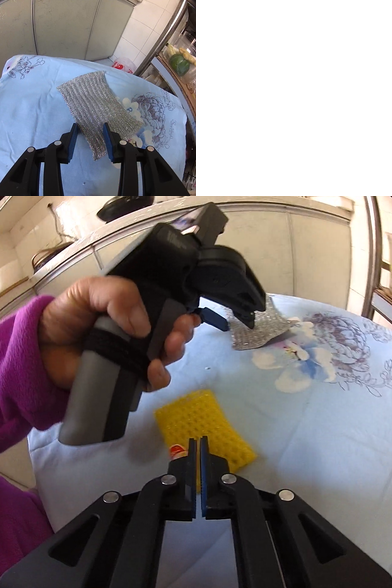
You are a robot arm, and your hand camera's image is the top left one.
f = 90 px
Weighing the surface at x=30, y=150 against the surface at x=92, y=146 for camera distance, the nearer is the surface at x=30, y=150.
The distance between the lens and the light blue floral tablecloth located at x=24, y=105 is 113 millimeters.
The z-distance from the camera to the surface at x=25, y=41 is 325 millimeters.
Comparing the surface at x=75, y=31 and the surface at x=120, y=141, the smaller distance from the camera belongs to the surface at x=120, y=141.
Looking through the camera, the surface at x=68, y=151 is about 68 millimeters away.
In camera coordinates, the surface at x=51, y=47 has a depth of 488 millimeters.
